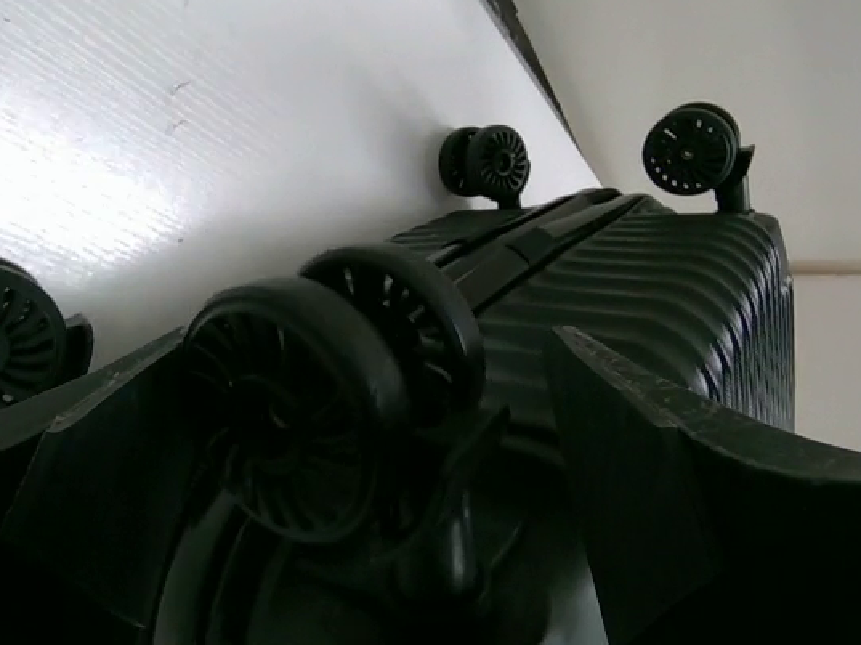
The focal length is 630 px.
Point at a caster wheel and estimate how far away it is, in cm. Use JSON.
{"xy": [294, 379], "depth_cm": 11.1}
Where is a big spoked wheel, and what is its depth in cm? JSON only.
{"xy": [408, 299], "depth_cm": 12.0}
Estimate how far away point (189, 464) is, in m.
0.135
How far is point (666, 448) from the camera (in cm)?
8.4
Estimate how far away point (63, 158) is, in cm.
23.7
